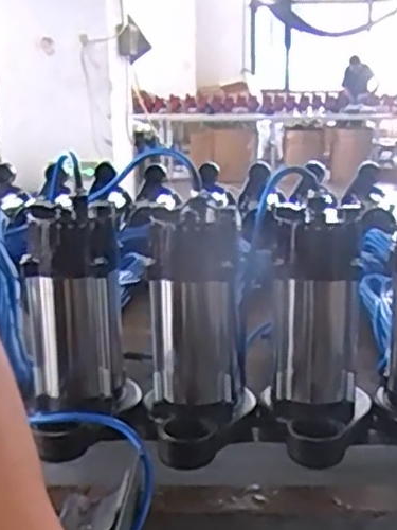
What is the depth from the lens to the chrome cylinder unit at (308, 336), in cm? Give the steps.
Opposite edges: (310, 202), (324, 467)
Physical size parallel to the image plane: about 27.1 cm
Apparent size = sqrt((324 - 310)^2 + (467 - 202)^2) = 265 px
Focal length: about 720 px
Distance = focal length * physical size / apparent size = 720 * 27.1 / 265 = 73.6 cm
